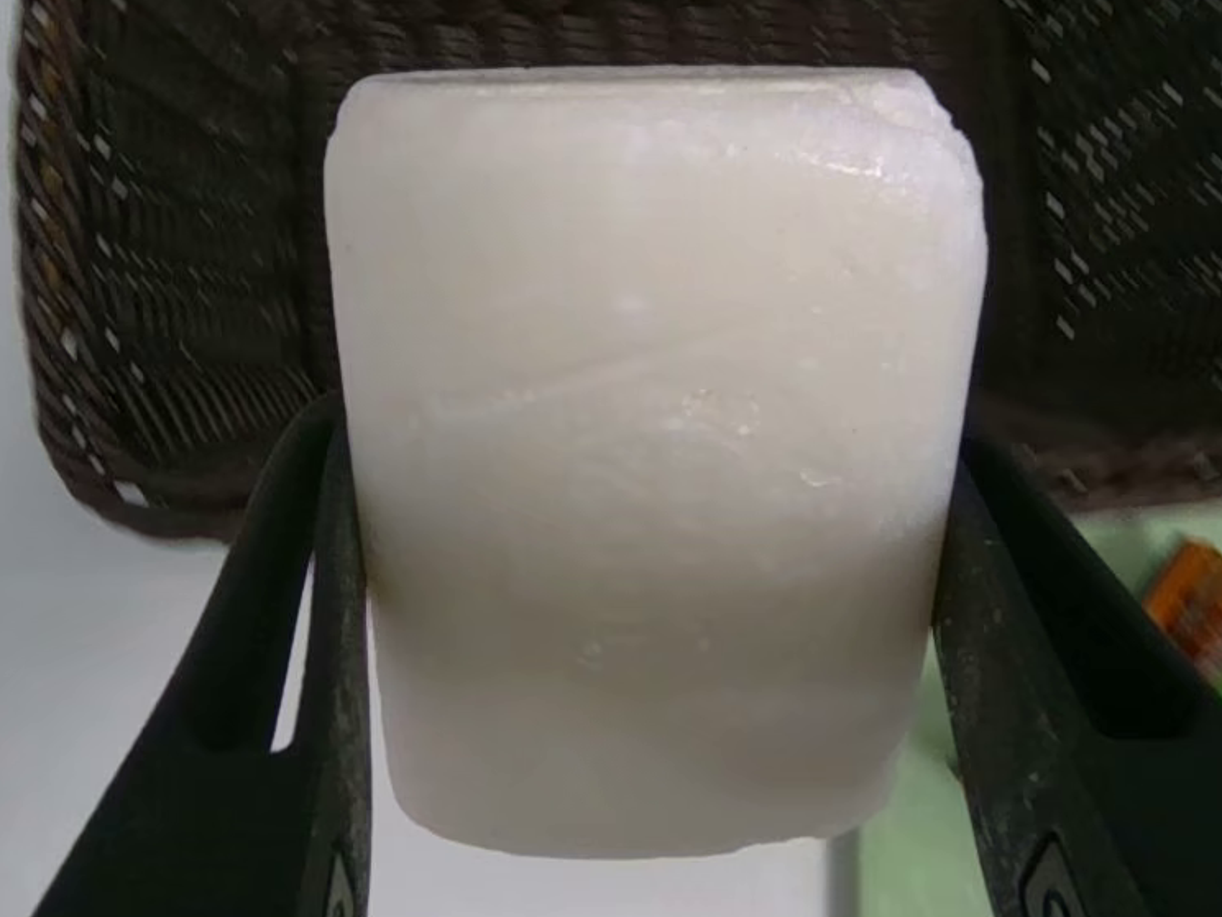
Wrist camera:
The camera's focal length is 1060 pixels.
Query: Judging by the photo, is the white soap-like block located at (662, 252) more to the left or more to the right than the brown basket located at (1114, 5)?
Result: left
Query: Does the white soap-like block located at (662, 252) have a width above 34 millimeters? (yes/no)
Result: yes
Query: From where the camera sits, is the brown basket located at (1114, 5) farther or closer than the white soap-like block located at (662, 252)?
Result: farther
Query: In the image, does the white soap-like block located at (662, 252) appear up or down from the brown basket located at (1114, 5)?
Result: down
